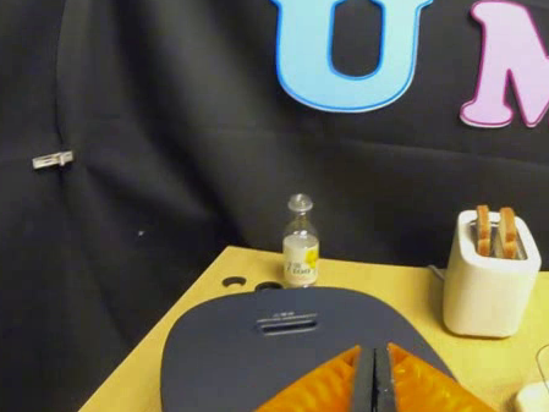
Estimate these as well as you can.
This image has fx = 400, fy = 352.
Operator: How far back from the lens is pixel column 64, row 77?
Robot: Roughly 30.9 inches.
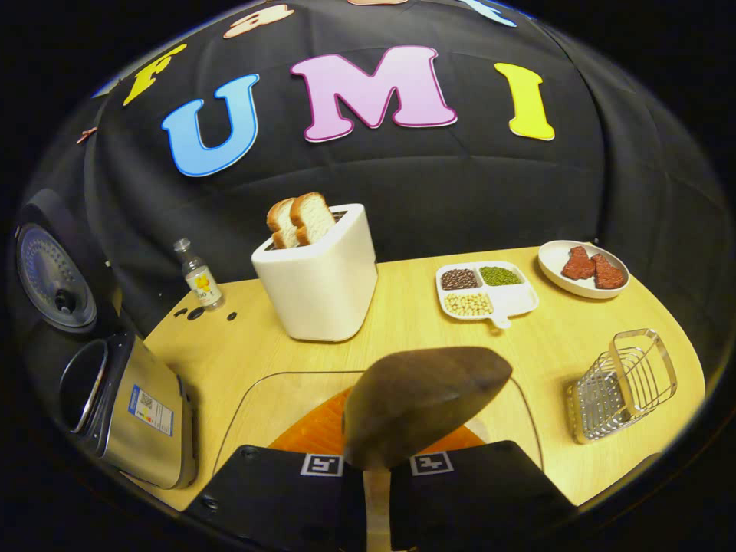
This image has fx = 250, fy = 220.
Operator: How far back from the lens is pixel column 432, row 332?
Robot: Roughly 13.3 inches.
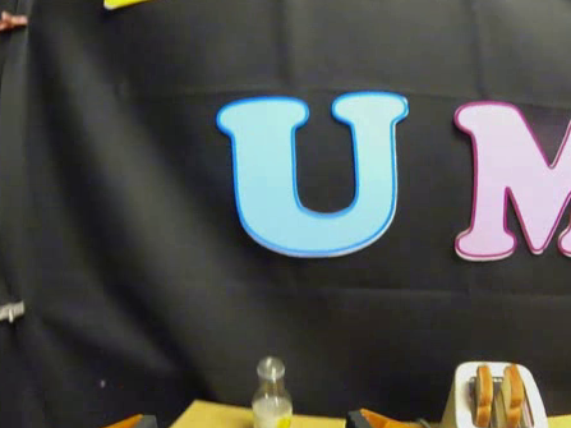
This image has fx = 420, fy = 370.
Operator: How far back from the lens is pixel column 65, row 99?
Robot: Roughly 29.1 inches.
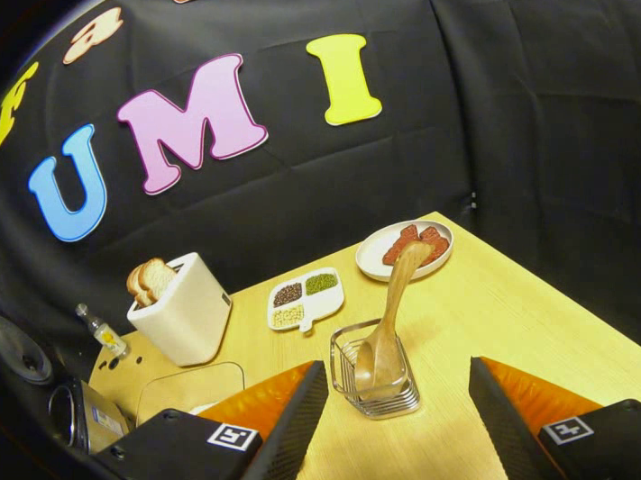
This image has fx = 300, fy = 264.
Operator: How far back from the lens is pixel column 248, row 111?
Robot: Roughly 26.1 inches.
